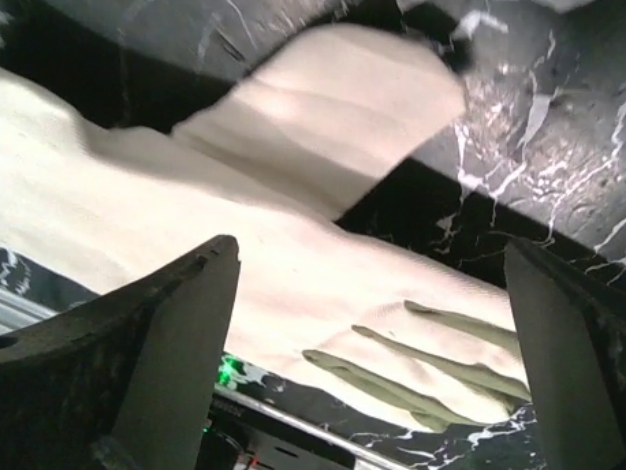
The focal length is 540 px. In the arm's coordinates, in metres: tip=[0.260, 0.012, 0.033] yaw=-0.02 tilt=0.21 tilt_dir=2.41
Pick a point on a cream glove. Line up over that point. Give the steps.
Cream glove: at (358, 319)
Where the gripper would land: (387, 176)
Offset right in the image ≈ -0.010 m
Offset up in the image ≈ -0.069 m
Image right, in the arm's axes = (cos(yaw), sin(yaw)) = (cos(-0.02), sin(-0.02)) = (1.000, -0.020)
Image up, in the arm's axes = (-sin(yaw), cos(yaw)) = (0.020, 1.000)
Move = offset right · image right + offset up · image up = -0.010 · (1.000, -0.020) + (-0.069) · (0.020, 1.000) = (-0.011, -0.069) m
Target = tip + move = (0.260, 0.012) + (-0.011, -0.069) = (0.249, -0.057) m
Distance to move = √((-0.011)² + (-0.069)²) = 0.070 m
Already lined up (within 0.02 m)? 0.070 ≥ 0.02, so no
